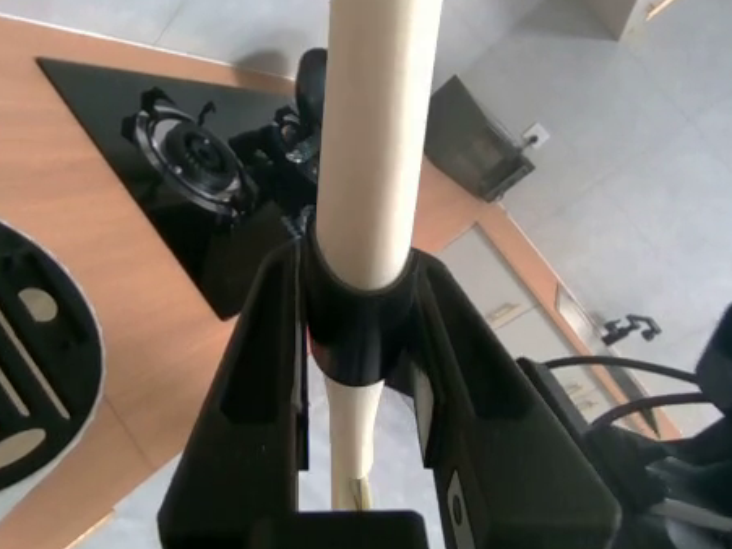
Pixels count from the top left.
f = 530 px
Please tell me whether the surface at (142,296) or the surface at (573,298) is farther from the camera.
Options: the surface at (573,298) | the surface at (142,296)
the surface at (573,298)
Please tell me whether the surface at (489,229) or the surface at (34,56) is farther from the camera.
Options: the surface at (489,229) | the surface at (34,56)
the surface at (489,229)
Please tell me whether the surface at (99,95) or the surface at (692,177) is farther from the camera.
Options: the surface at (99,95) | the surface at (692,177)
the surface at (692,177)
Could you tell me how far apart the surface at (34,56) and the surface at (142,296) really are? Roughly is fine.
0.3 m
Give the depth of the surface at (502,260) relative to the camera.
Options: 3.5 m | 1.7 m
1.7 m
